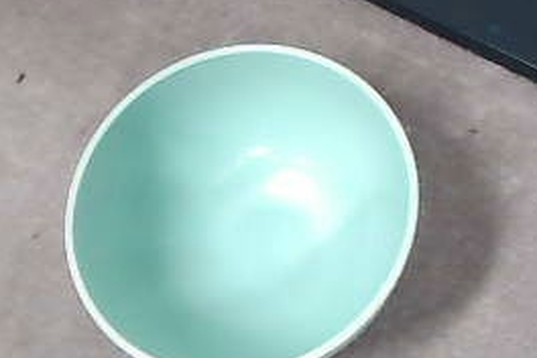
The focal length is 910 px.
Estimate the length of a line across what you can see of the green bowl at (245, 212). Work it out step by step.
Physical size ≈ 11.9 cm
Edges: (66, 214), (418, 214)
Apparent size = 418 - 66 = 352 px
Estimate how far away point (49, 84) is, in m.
0.408
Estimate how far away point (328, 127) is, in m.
0.325
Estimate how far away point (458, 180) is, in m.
0.345
